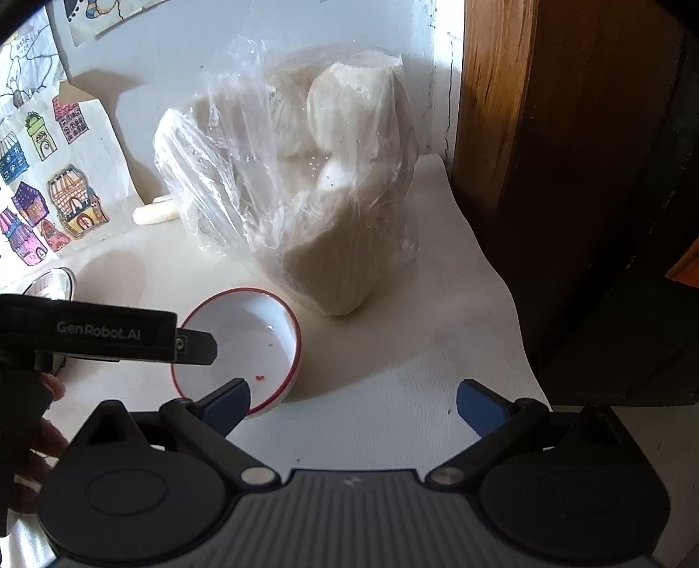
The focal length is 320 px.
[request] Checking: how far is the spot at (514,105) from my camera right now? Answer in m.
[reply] 0.199 metres.
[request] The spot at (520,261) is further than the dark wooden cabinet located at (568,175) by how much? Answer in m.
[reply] 0.096 metres.
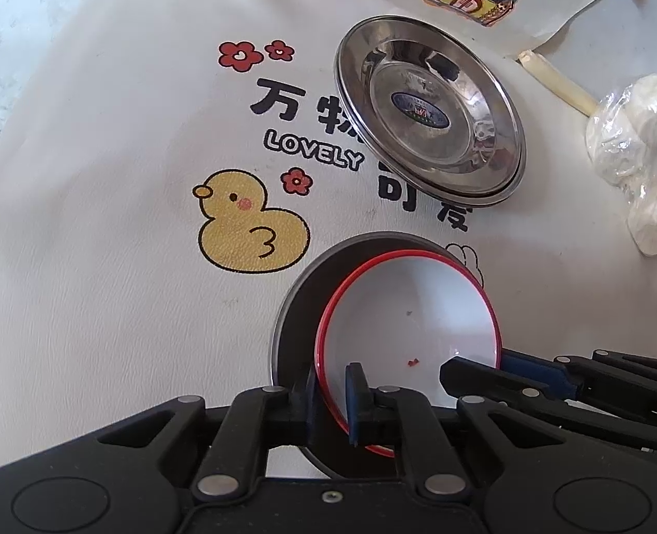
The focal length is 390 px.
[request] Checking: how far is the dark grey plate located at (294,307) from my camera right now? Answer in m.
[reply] 0.160 metres.
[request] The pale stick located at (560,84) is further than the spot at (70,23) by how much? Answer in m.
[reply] 0.149 metres.
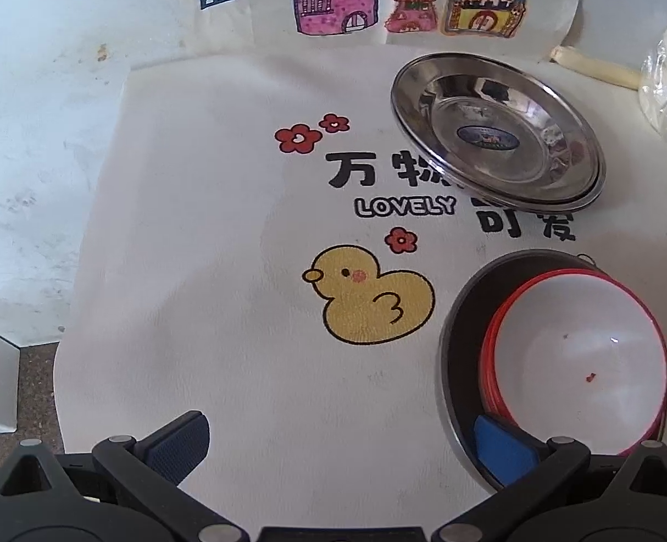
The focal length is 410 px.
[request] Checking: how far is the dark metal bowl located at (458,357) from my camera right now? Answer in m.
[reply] 0.158 metres.
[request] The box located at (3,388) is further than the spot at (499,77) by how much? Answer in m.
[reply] 0.431 metres.
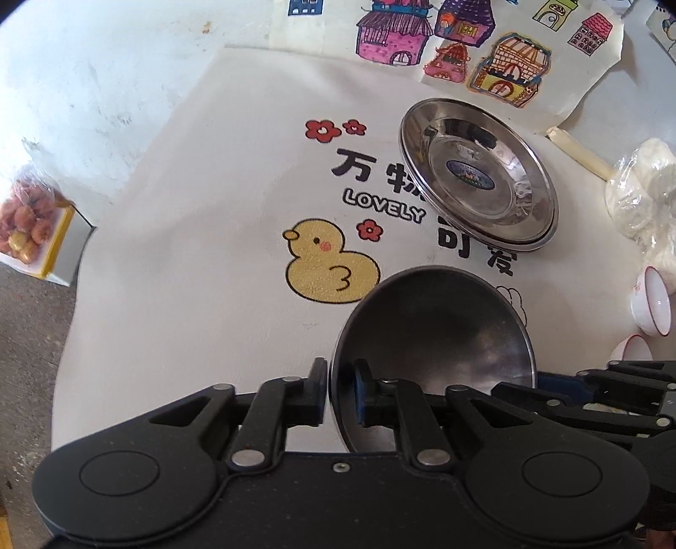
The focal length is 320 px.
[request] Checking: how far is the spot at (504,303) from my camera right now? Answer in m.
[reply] 0.167 metres.
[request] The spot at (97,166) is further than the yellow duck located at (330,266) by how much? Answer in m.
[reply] 0.294 metres.
